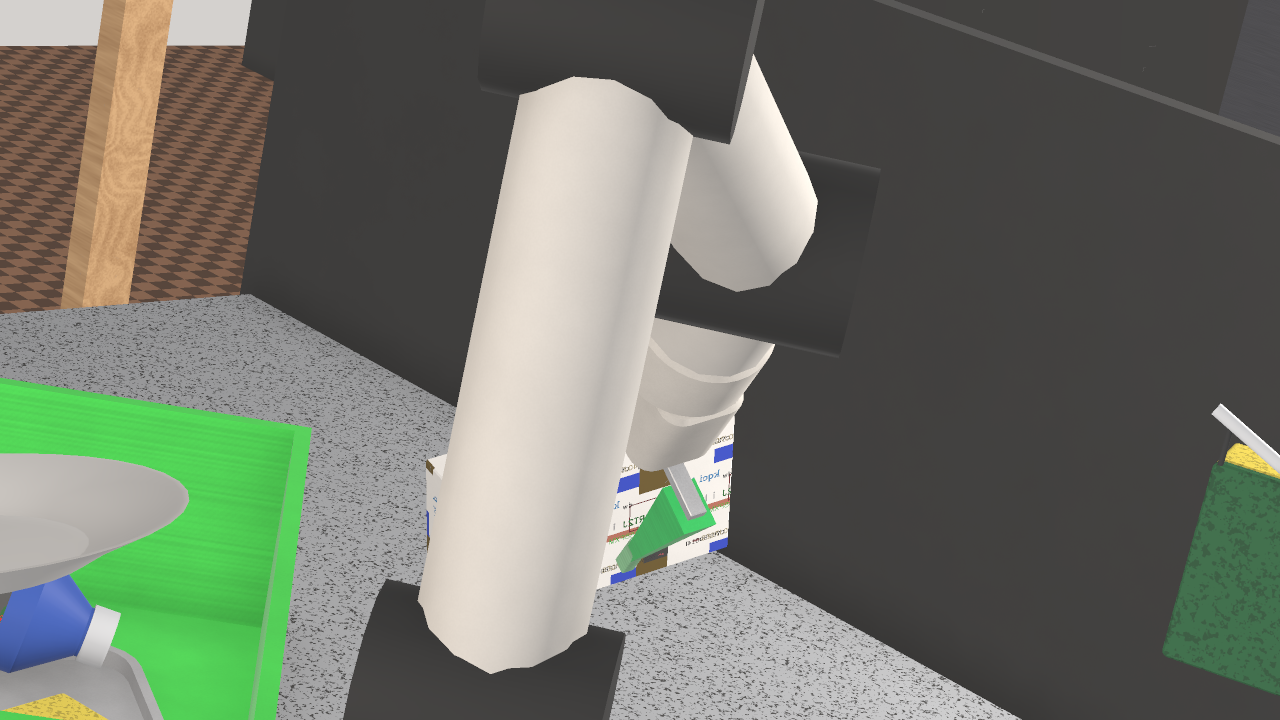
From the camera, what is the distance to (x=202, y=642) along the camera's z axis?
1.518 m

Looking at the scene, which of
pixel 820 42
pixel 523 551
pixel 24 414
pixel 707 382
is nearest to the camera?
pixel 523 551

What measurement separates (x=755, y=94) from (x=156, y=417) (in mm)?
520

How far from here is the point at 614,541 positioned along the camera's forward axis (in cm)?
152.3

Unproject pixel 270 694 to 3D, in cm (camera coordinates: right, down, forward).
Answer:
(-15.8, 14.3, 120.4)

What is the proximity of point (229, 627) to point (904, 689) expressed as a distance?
1.306ft

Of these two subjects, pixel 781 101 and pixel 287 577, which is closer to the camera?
pixel 287 577

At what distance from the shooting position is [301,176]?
6.793ft

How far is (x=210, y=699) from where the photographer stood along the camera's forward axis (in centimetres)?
145.4

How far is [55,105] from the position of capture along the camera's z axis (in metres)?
6.088

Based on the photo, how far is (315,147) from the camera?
205.7 centimetres

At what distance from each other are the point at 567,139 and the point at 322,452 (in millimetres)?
844

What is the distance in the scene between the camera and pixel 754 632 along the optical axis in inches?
66.55

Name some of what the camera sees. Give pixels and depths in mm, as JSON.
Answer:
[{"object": "bottle", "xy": [53, 626], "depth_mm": 1403}]

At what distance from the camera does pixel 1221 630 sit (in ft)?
3.977

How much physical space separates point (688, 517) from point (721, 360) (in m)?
0.122

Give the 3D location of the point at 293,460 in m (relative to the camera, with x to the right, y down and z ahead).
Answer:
(-0.181, 0.053, 1.473)

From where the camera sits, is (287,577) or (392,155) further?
(392,155)
